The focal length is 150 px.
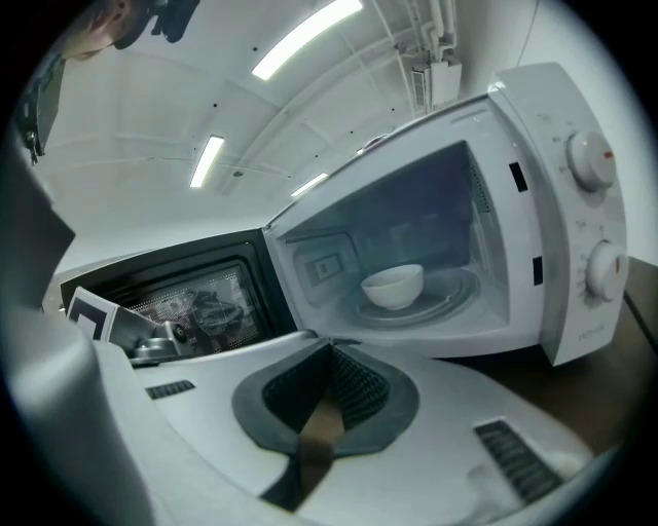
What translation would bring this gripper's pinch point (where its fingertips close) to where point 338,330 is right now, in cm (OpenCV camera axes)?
(1.9, 5.7, 12.8)

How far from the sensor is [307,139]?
287.1 centimetres

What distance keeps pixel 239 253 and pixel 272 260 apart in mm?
57

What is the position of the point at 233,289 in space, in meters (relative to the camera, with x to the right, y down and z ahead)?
(-0.152, 0.044, 0.218)

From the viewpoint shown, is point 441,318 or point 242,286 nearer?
point 441,318

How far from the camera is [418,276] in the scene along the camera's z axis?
0.651ft

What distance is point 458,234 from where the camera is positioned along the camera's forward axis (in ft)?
0.97

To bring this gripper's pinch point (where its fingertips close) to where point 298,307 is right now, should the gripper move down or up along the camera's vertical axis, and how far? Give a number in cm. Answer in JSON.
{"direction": "down", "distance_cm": 2.8}

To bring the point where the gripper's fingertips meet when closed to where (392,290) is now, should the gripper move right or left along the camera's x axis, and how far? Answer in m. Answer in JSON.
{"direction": "right", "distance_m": 0.088}

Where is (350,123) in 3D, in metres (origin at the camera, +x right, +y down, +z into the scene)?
(0.410, -2.956, 2.678)

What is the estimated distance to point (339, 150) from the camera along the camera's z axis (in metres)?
3.42

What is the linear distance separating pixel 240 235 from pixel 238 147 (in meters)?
3.60

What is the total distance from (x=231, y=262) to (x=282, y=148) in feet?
12.48

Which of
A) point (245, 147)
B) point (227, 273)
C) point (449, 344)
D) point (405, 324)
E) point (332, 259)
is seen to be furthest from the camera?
point (245, 147)

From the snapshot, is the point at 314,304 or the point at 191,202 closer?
the point at 314,304

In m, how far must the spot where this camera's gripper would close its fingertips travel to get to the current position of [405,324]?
0.13

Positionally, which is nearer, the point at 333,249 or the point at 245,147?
the point at 333,249

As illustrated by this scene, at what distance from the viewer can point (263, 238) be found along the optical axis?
0.821 feet

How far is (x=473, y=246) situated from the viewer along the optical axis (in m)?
0.18

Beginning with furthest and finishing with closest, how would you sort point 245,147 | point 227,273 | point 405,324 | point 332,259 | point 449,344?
point 245,147, point 332,259, point 227,273, point 405,324, point 449,344

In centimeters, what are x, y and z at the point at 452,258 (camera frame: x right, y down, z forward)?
(29.1, -0.7, 31.5)

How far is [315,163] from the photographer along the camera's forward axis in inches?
148.36

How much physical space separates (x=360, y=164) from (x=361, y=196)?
36 mm

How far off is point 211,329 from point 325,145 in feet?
13.81

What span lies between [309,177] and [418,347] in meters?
4.62

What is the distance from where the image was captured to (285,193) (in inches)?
171.08

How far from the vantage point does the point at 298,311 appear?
0.26 metres
